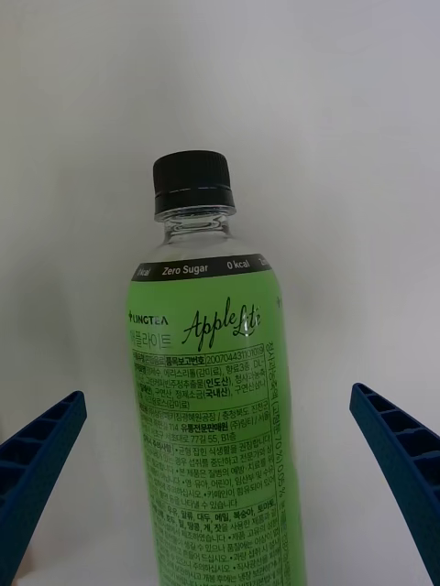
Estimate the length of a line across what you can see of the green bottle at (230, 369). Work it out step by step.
True size ≈ 5.8 cm
Endpoints: (134, 380), (288, 363)
Size in the image = sqrt((288 - 134)^2 + (380 - 363)^2) = 155 px
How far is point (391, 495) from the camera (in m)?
0.20
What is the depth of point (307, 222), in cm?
18.4
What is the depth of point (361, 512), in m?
0.20
